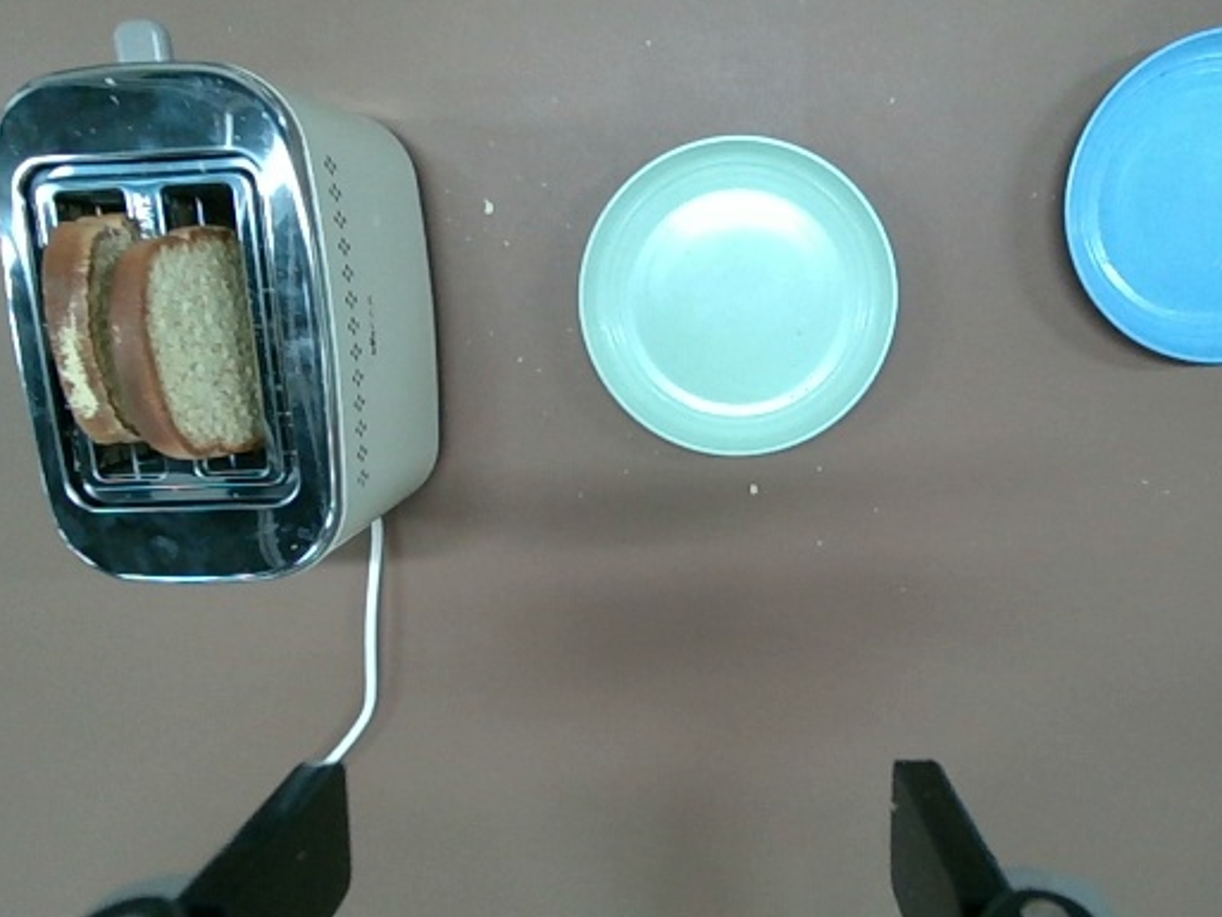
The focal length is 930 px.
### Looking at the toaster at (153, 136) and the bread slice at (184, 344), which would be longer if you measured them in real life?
toaster

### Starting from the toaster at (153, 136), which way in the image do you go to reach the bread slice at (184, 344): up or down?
down

